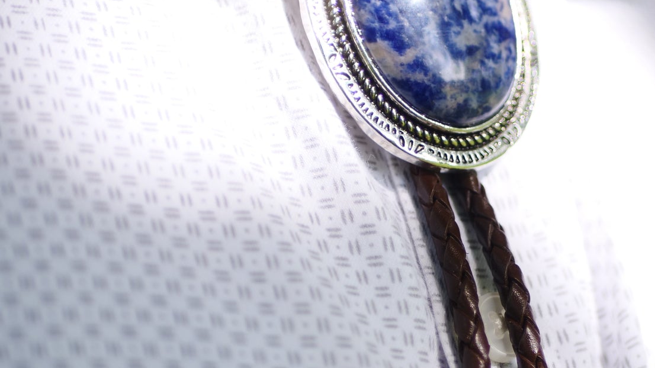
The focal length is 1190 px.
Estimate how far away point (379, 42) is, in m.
0.187
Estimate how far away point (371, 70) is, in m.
0.186
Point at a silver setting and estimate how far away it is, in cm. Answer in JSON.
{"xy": [360, 64], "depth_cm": 18.7}
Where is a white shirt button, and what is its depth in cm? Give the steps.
Location: (495, 329)
Edges: (487, 296), (505, 362)
Span in the image = √((505 − 487)² + (362 − 296)²) = 68 px
Physical span ≈ 1.1 cm
Distance = focal length × physical span ÷ span in the image = 1190 × 1.1 ÷ 68 = 19.2 cm
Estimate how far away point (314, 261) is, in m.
0.175
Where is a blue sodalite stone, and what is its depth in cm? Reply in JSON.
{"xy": [432, 7], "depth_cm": 19.2}
